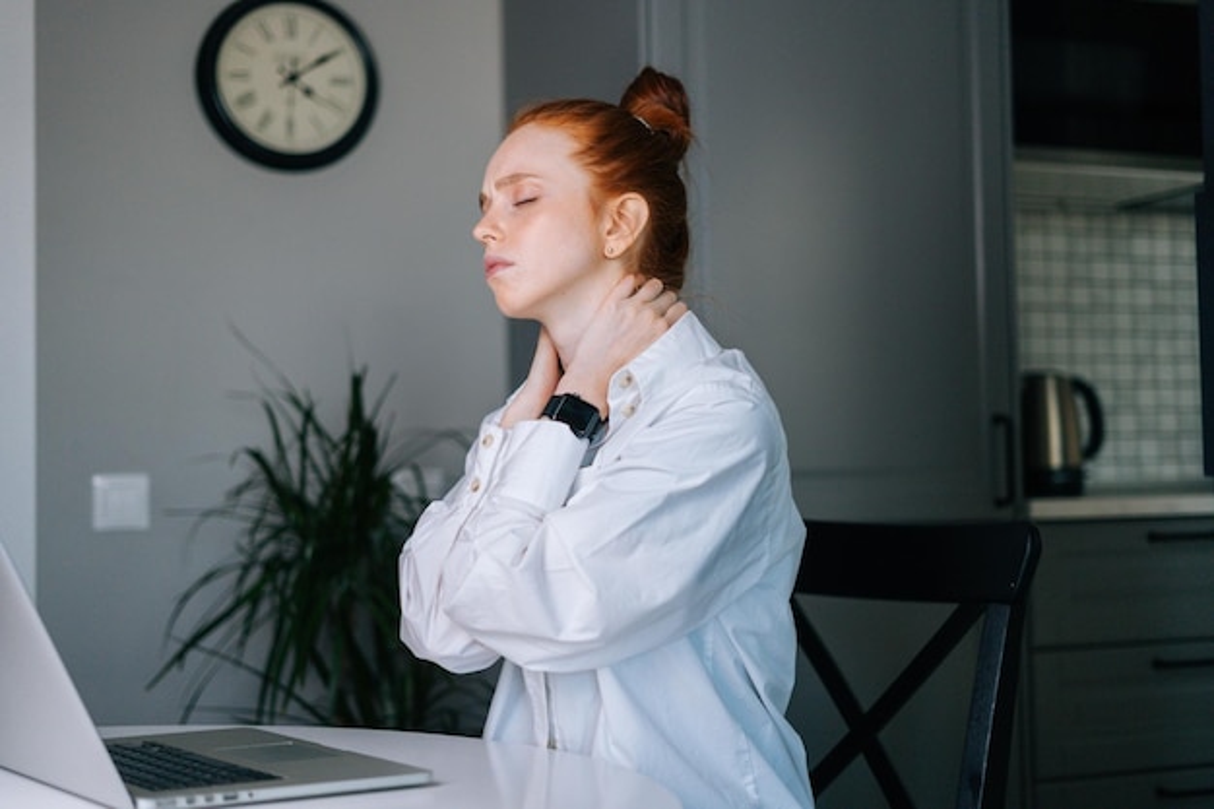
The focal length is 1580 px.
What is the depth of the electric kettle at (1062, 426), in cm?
354.3
